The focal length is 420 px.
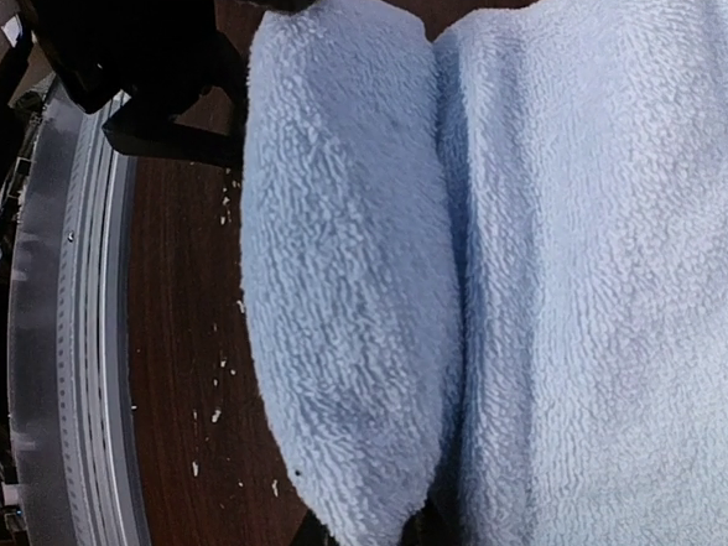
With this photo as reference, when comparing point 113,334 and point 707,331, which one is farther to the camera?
point 113,334

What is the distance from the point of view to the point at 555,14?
8.5 cm

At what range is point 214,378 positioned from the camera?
0.160 metres

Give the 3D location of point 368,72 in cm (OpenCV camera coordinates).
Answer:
(0.1, -4.2, 8.1)

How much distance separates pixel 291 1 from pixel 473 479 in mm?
103

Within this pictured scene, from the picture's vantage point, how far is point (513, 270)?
0.084 m

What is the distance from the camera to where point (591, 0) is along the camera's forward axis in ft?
0.252

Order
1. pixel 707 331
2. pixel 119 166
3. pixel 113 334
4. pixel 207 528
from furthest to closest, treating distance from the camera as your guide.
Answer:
pixel 119 166 > pixel 113 334 > pixel 207 528 > pixel 707 331

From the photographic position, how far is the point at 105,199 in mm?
270

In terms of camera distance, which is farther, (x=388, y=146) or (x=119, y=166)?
(x=119, y=166)

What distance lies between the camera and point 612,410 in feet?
0.229

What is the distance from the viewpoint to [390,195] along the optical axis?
0.253 feet

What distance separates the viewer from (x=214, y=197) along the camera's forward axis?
6.93 inches

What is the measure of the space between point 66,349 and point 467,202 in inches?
13.70

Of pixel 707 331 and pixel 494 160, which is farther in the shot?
pixel 494 160

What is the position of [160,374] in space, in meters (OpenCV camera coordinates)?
(-0.101, 0.050, 0.187)

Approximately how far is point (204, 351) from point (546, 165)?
0.145 metres

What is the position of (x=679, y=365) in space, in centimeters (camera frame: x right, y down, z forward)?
(6.1, 1.8, 6.4)

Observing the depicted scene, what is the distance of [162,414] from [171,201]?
0.108m

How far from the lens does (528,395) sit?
80 mm

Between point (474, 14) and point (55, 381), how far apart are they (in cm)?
42.2

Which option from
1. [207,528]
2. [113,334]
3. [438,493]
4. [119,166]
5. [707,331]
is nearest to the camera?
[707,331]

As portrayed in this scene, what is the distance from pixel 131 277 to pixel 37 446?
0.355m
